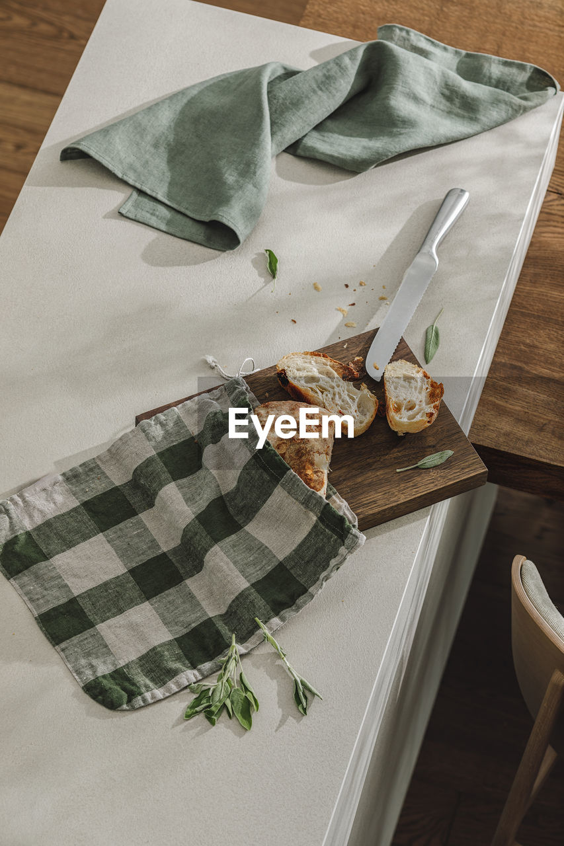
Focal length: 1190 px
<question>I need to know which is nearer the camera, the herb sprig at (297, 679) or the white string tie.</question>
<answer>The herb sprig.</answer>
<question>How far is it from the bread knife at (413, 284) over to the white string tie at (228, 375)?</question>
<answer>0.30m.</answer>
<question>Actual length of the sage green linen napkin at (307, 119), please.</question>
<answer>0.76m.</answer>
<question>Give me a length estimate for the baguette piece at (328, 386).</question>
<answer>0.14m.</answer>
<question>In terms of distance to the camera, which is greater: the sage green linen napkin at (307, 119) or the baguette piece at (328, 386)?</question>
<answer>The sage green linen napkin.</answer>
<question>Estimate the actual length of the bread knife.</question>
<answer>0.29m.</answer>
<question>Hey, how wide's the bread knife?</question>
<answer>0.03m.</answer>
